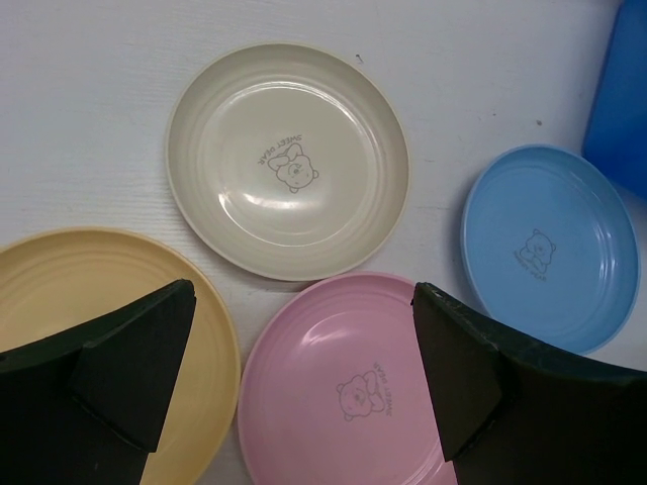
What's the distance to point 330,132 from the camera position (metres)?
0.350
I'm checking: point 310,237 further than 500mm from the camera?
Nope.
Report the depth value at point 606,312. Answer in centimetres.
37.9
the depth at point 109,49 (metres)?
0.315
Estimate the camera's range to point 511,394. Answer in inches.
2.9
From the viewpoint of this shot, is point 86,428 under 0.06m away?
Nope.
